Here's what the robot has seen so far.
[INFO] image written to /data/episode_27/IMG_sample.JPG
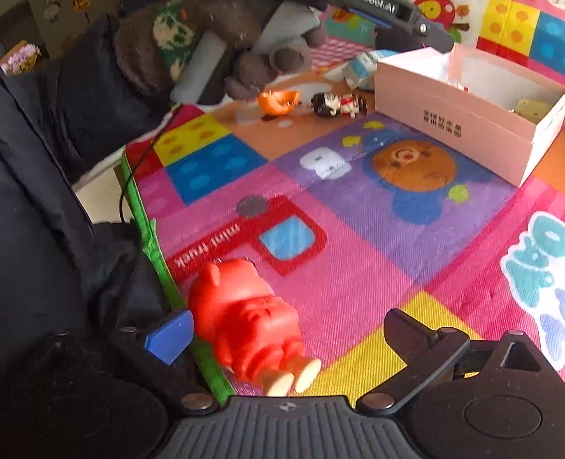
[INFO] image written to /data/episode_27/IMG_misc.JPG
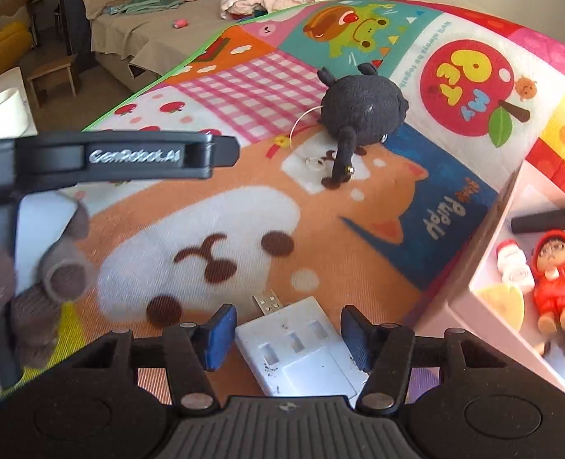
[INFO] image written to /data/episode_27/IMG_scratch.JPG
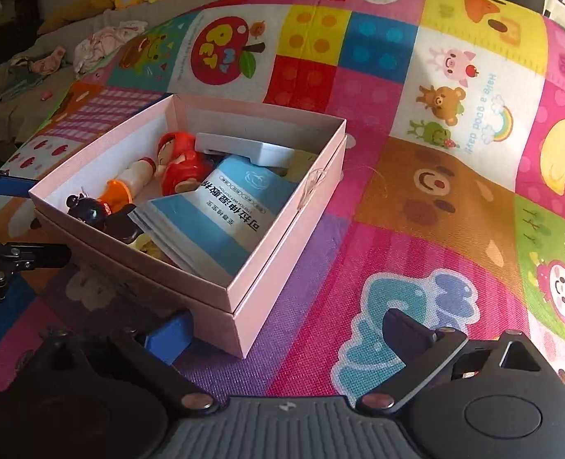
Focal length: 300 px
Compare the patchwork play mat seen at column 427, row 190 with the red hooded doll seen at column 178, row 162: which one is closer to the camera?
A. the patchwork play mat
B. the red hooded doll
B
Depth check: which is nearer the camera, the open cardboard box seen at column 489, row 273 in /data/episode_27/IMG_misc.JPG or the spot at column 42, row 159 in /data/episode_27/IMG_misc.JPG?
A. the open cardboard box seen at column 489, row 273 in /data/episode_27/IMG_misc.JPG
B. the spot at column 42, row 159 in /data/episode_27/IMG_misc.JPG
B
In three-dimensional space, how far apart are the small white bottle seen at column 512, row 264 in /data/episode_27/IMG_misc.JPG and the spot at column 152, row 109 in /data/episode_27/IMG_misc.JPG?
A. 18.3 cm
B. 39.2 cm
B
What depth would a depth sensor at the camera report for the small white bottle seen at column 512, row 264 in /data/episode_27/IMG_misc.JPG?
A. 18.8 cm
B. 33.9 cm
A
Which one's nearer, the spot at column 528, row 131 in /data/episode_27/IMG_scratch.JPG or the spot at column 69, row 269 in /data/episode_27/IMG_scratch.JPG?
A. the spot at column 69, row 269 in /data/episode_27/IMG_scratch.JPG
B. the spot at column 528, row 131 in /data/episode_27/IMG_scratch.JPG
A
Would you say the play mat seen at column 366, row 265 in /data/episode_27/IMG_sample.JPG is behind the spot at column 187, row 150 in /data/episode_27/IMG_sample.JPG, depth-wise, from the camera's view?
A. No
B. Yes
A
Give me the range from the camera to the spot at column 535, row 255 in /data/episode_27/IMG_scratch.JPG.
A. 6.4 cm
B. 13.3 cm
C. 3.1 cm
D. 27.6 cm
D
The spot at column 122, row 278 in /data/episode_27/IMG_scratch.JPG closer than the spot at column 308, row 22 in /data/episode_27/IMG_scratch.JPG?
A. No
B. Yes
B
